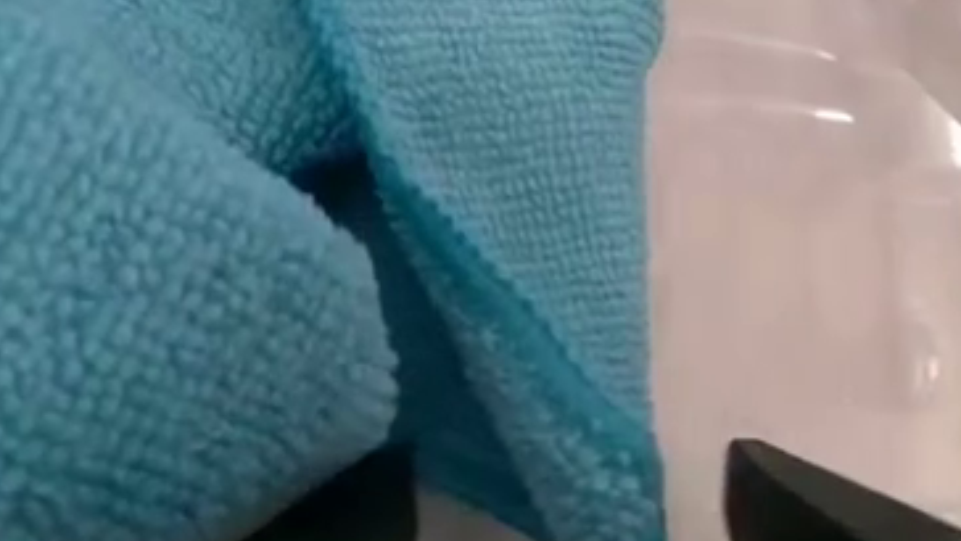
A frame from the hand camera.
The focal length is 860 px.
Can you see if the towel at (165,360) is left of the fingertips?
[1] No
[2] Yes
2
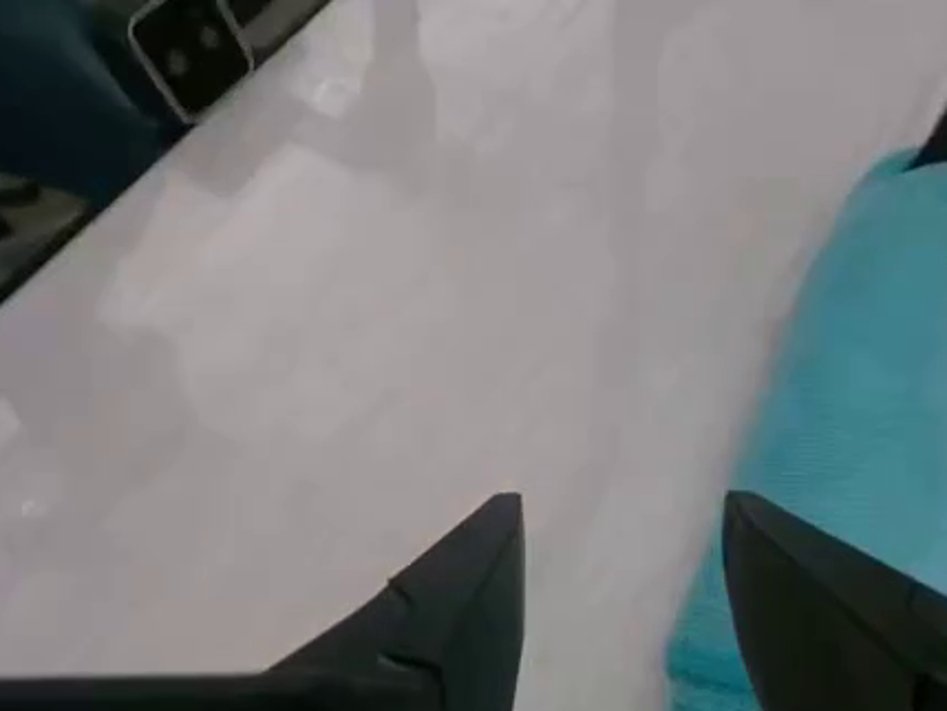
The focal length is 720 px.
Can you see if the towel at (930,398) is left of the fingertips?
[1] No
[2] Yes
1
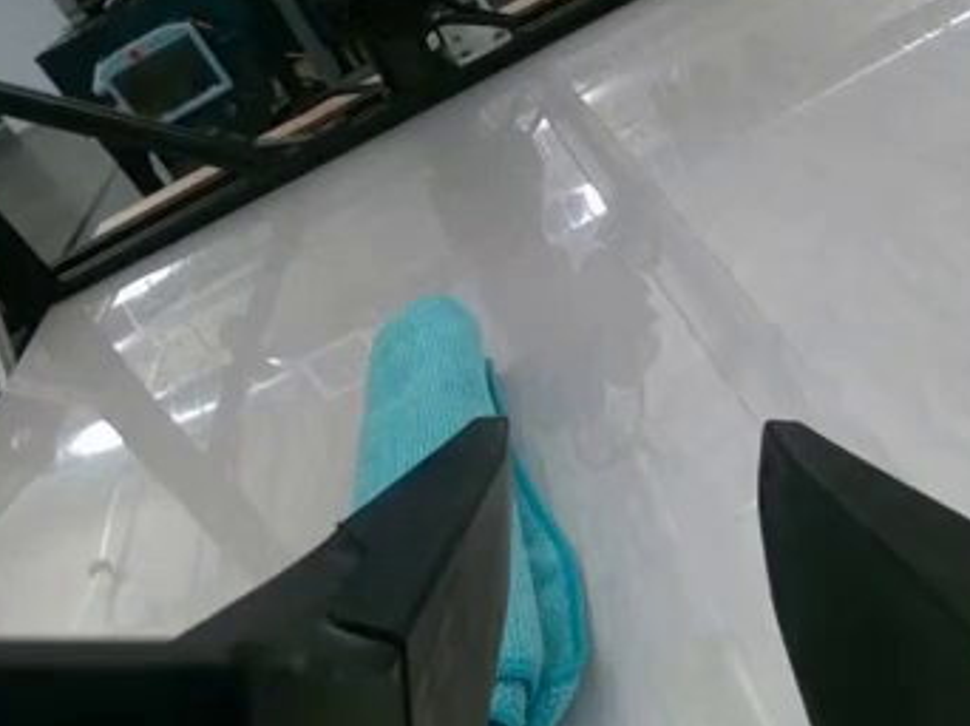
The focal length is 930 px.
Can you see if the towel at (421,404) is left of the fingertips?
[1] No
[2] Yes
2
